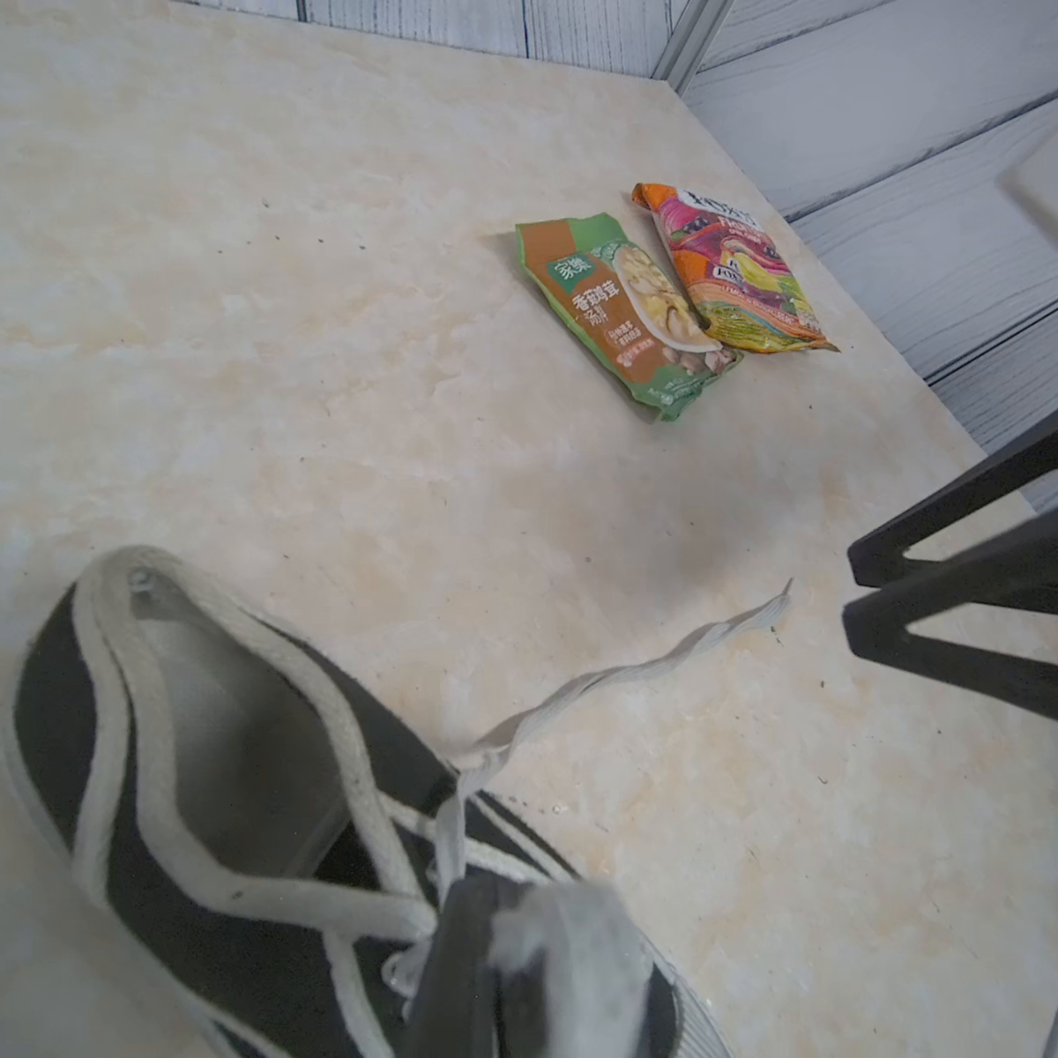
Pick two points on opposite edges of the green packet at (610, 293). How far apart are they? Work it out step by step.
Real size: about 14.2 cm
Opposite edges: (546, 221), (699, 391)
Apparent size = sqrt((699 - 546)^2 + (391 - 221)^2) = 229 px
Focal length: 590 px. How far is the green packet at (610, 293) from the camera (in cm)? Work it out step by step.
Distance from the camera = focal length * real size / apparent size = 590 * 14.2 / 229 = 36.6 cm
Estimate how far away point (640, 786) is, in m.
0.241
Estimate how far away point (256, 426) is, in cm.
24.6
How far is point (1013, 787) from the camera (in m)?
0.336
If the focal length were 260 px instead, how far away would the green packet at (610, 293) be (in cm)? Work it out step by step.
Distance from the camera = focal length * real size / apparent size = 260 * 14.2 / 229 = 16.1 cm
